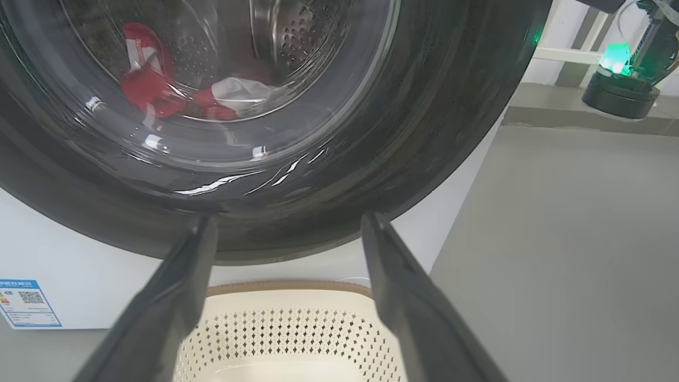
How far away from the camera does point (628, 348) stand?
0.655 meters

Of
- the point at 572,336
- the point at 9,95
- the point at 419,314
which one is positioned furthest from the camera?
the point at 572,336

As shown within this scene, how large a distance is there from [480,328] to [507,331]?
4.7 cm

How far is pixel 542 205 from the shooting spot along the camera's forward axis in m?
0.943

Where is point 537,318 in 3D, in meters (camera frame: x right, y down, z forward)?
(0.333, 0.216, 0.672)

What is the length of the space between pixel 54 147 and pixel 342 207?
265 millimetres

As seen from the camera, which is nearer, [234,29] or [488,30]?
[488,30]

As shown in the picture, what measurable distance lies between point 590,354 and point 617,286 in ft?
0.662

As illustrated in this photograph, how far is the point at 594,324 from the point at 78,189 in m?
0.803

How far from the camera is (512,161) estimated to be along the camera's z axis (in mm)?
1093

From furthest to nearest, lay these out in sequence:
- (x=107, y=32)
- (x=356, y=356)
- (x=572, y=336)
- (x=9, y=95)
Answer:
(x=572, y=336) > (x=356, y=356) > (x=107, y=32) > (x=9, y=95)

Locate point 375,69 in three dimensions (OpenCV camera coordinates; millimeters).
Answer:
(32, -105, 317)

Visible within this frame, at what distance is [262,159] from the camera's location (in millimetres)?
363

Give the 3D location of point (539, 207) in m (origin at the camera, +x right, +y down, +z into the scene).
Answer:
(0.471, 0.039, 0.930)

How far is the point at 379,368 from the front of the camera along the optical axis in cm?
49.2

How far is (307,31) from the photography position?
0.351 m

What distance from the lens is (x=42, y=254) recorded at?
37.6 centimetres

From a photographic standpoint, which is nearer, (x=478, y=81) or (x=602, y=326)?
(x=478, y=81)

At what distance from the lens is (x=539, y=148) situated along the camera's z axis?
117.7 centimetres

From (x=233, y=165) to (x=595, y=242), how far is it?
0.841m

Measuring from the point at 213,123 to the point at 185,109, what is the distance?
0.037 metres

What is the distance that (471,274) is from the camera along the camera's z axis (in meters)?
0.728

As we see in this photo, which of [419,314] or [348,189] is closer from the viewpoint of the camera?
[419,314]
